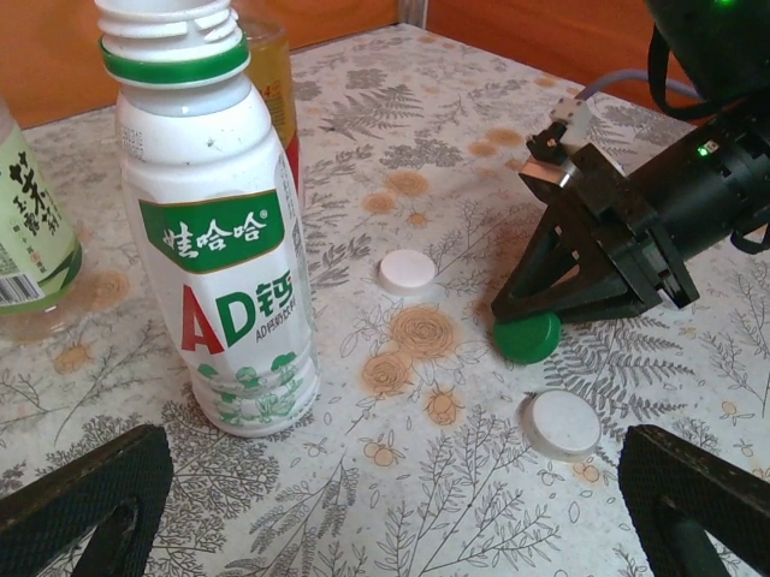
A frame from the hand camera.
**With respect to the gripper's fingertips, which is closer: the white bottle @ column 212, row 209 or the white cap @ column 407, row 271?
A. the white cap
B. the white bottle**
B

**Does a move to the right take the gripper toward the dark green cap @ column 527, row 341?
A. Yes
B. No**
A

**Looking at this image, if the gripper moves 70 millimetres forward, will the fingertips travel beyond the dark green cap @ column 527, row 341?
A. No
B. Yes**
A

